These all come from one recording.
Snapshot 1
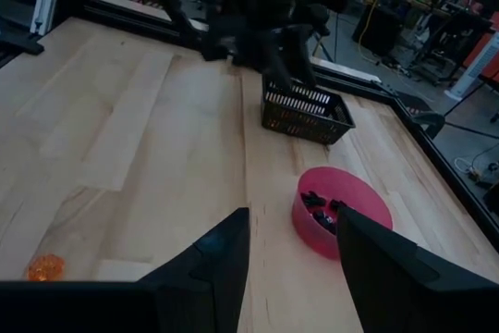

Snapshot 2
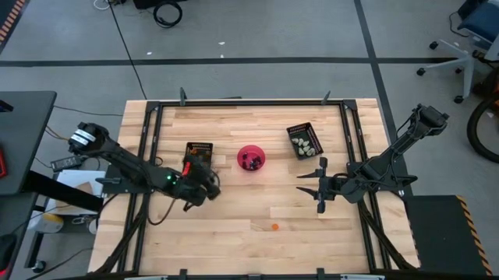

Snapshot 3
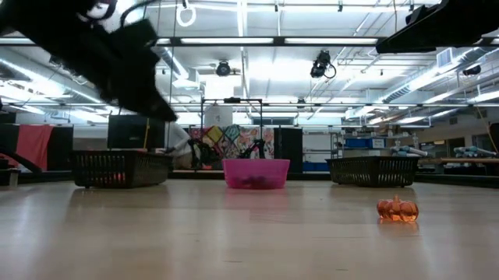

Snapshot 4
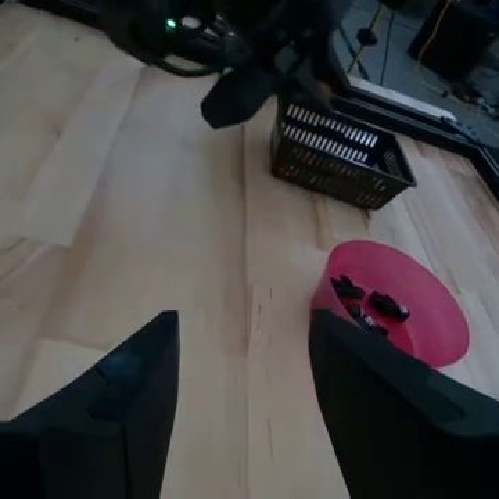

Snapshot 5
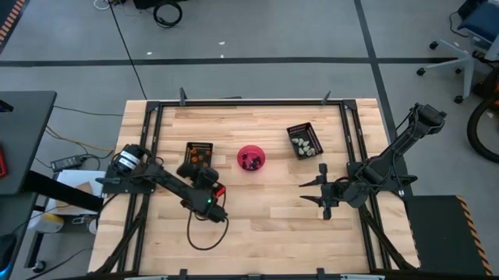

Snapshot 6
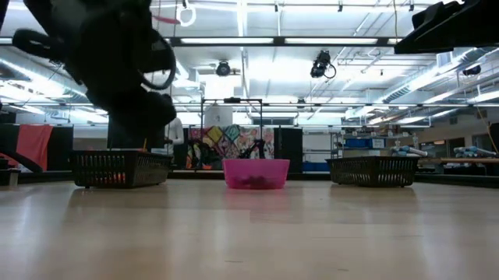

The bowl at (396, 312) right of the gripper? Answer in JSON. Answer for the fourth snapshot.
{"value": true}

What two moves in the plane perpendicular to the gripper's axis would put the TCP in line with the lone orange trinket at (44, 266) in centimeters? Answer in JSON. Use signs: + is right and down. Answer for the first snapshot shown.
{"right_cm": -18.6, "down_cm": 10.3}

